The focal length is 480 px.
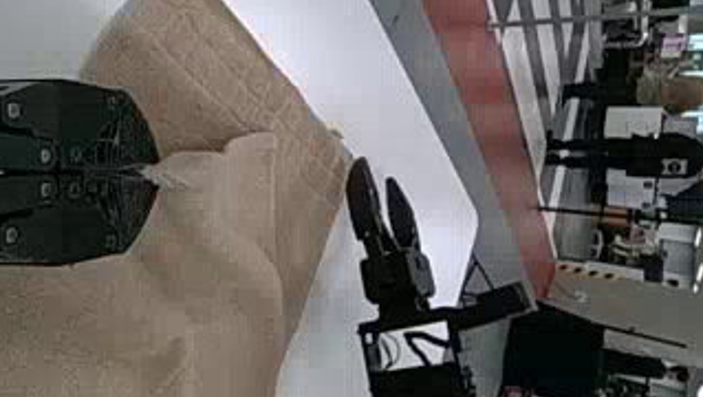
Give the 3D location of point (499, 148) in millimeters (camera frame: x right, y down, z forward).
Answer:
(1231, -422, 4088)

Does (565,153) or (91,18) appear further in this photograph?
(565,153)

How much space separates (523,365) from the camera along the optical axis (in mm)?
4874

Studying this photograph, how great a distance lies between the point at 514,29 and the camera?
4111mm

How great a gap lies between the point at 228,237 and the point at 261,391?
0.18m

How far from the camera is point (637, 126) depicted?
7361 mm

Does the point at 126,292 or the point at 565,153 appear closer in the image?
the point at 126,292

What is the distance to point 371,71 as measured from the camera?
24.59 inches

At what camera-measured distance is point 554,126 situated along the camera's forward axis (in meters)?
5.98

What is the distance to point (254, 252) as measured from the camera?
449 millimetres

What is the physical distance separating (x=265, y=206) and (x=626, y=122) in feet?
26.95

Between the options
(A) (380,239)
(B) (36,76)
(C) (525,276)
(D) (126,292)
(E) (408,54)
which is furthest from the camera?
(C) (525,276)

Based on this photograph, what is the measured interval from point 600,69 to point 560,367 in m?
5.69

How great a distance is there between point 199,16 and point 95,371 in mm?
287

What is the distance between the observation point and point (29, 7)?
0.28 meters

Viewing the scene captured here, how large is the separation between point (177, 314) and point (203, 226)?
79 mm

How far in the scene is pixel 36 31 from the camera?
28.4 centimetres

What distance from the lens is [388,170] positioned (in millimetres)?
704

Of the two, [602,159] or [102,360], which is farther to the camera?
[602,159]

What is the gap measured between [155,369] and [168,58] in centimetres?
25.3

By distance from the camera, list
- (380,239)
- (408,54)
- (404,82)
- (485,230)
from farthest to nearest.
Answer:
1. (485,230)
2. (408,54)
3. (404,82)
4. (380,239)

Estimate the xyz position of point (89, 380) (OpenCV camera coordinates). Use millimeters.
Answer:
(-193, 134, 343)

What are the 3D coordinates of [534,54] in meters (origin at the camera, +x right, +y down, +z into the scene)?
(1.810, -1.442, 4.798)
